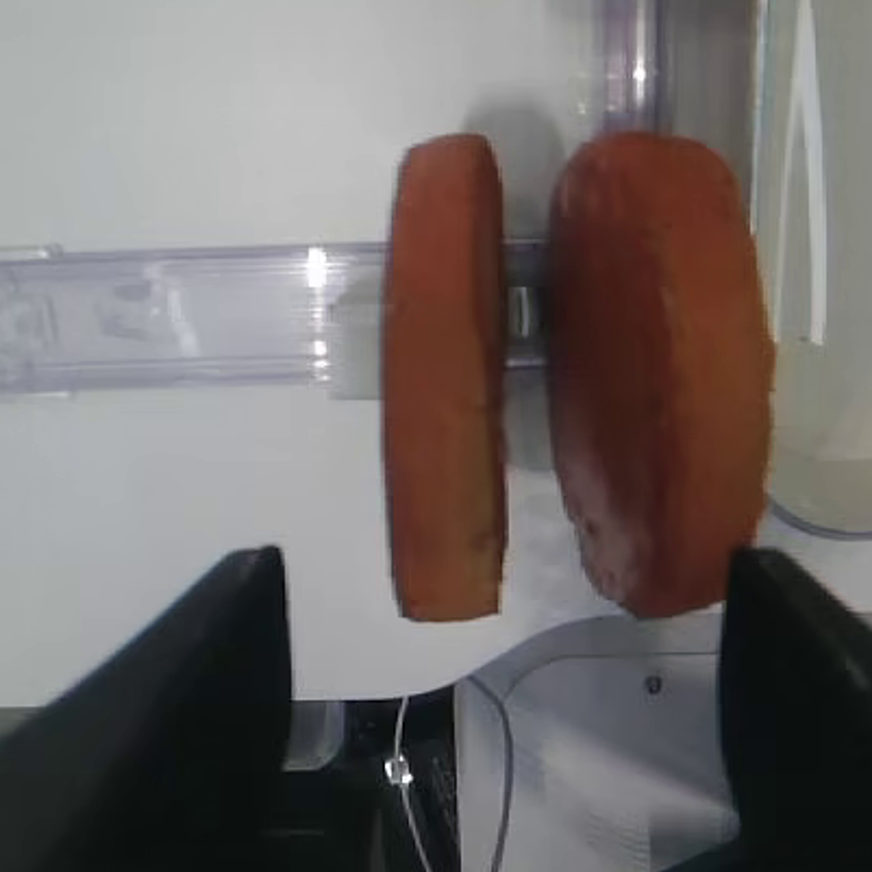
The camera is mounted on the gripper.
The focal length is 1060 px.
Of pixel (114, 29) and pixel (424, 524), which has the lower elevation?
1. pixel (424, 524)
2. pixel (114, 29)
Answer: 2
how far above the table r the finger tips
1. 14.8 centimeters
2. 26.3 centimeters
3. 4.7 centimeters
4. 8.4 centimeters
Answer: 1
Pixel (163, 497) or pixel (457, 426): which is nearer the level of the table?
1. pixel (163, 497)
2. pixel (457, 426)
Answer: 1
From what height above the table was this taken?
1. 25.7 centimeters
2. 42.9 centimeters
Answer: 1
